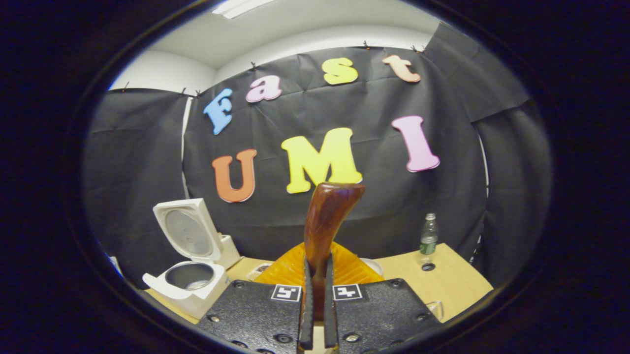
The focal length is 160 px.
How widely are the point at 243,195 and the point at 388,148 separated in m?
0.772

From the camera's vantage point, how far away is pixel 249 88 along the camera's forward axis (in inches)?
30.86

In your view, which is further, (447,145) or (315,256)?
(447,145)

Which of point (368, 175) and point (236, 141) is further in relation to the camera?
point (236, 141)

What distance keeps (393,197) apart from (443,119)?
57.3 cm

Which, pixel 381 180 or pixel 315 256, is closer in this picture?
pixel 315 256

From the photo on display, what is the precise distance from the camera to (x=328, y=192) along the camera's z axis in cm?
8.6

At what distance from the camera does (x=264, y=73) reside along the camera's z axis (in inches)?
30.42

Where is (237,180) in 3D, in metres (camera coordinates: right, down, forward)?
(-0.426, 0.002, 0.783)

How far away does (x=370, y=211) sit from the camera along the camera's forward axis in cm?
67.4

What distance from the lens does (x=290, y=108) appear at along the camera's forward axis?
0.757 meters

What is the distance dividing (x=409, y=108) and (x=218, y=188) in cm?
115.5

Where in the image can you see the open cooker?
(189, 278)

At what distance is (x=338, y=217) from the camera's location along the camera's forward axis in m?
0.089

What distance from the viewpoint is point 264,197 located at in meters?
0.763

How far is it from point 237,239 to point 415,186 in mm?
984

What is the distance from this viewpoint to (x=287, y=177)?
75.5 centimetres

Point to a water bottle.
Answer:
[428,235]

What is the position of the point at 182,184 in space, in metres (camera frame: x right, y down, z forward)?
(-0.889, 0.036, 0.772)
